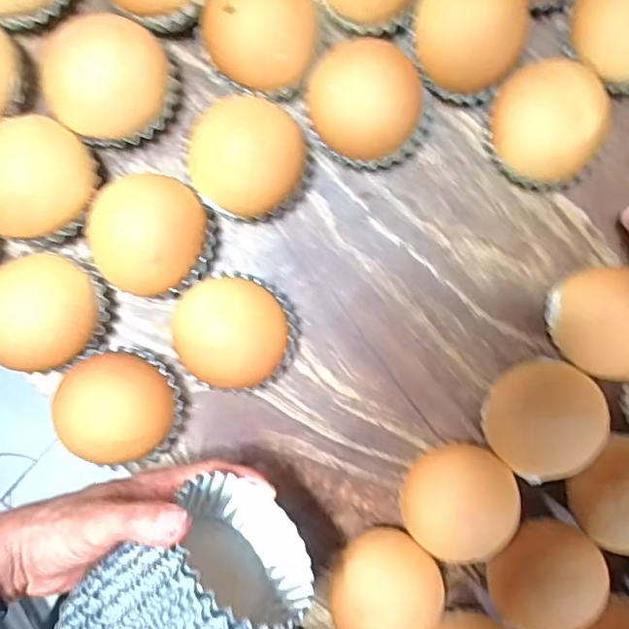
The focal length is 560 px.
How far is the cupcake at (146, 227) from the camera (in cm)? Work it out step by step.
Edge pixels: (146, 173), (146, 297)
Actual size ≈ 10.2 cm
Size in the image = 297 − 173 = 124 px
Distance from the camera = focal length × actual size ÷ size in the image = 560 × 10.2 ÷ 124 = 46.1 cm
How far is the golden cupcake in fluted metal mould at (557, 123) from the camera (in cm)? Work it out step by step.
Edge pixels: (550, 57), (550, 187)
Actual size ≈ 10.7 cm
Size in the image = 187 − 57 = 130 px
Distance from the camera = focal length × actual size ÷ size in the image = 560 × 10.7 ÷ 130 = 46.1 cm
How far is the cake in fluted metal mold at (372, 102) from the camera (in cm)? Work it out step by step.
Edge pixels: (368, 37), (368, 168)
Actual size ≈ 10.8 cm
Size in the image = 168 − 37 = 131 px
Distance from the camera = focal length × actual size ÷ size in the image = 560 × 10.8 ÷ 131 = 46.2 cm
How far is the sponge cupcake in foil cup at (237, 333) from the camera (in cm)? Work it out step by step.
Edge pixels: (170, 333), (290, 333)
Actual size ≈ 9.9 cm
Size in the image = 290 − 170 = 120 px
Distance from the camera = focal length × actual size ÷ size in the image = 560 × 9.9 ÷ 120 = 46.2 cm
